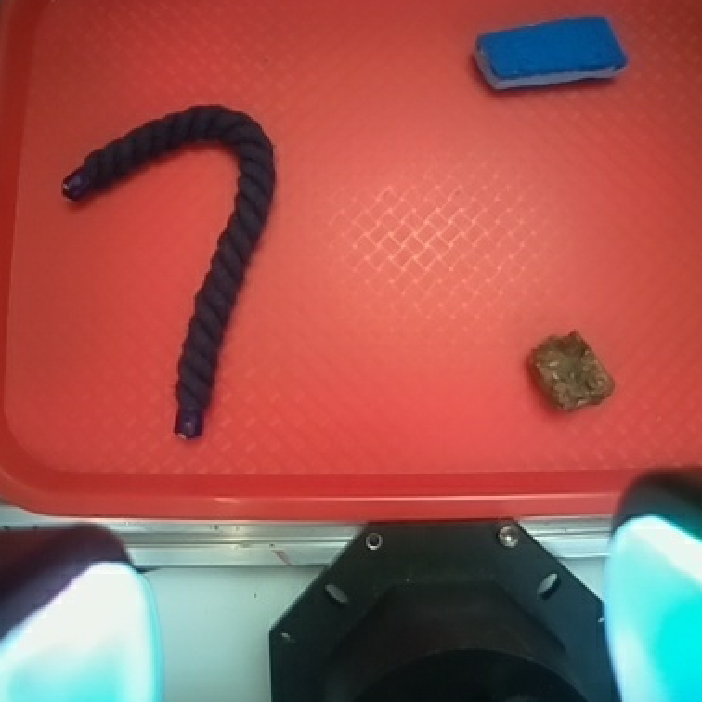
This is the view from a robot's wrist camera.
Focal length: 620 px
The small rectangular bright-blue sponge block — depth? 30.0 cm.
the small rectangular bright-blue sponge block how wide 3.1 cm.
